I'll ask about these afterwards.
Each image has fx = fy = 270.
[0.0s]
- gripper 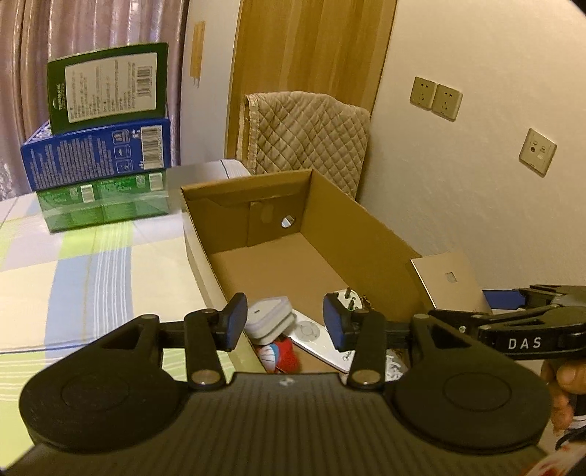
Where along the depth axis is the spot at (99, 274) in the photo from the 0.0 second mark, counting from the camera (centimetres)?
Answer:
around 35.0 cm
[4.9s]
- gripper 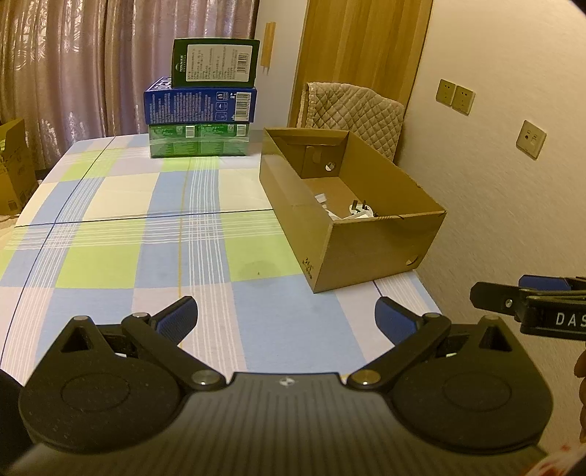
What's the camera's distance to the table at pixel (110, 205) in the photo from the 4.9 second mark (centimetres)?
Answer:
around 48.4 cm
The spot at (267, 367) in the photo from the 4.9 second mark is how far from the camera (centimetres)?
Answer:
around 29.5 cm
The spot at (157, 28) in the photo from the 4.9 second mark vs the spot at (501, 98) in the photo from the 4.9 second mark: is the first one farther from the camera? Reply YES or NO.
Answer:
YES
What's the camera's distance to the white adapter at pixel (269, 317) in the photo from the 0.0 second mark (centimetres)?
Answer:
around 28.6 cm
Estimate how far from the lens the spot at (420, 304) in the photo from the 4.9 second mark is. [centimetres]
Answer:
around 39.5 cm
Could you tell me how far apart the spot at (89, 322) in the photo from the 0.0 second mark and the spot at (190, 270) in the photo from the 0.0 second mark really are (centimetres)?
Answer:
around 17.6 cm
